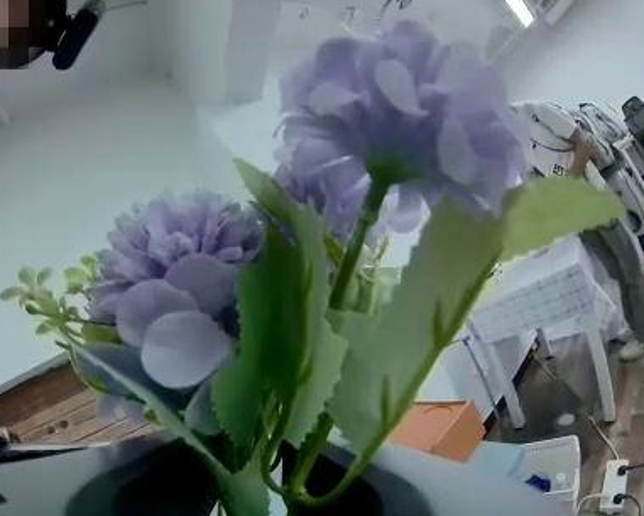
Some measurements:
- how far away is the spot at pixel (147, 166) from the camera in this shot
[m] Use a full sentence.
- The spot at pixel (147, 166) appears at a camera distance of 1.006 m.
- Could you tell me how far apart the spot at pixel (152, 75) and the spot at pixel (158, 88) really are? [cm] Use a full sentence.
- Measured in 3D, the distance from the spot at pixel (152, 75) to the spot at pixel (158, 88) is 20.9 cm.
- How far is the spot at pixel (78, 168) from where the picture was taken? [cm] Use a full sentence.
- The spot at pixel (78, 168) is at a depth of 85.9 cm.
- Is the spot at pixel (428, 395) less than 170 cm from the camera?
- Yes
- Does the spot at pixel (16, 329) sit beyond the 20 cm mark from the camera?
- Yes
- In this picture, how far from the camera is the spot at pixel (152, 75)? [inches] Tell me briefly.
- The spot at pixel (152, 75) sits 52.5 in from the camera.
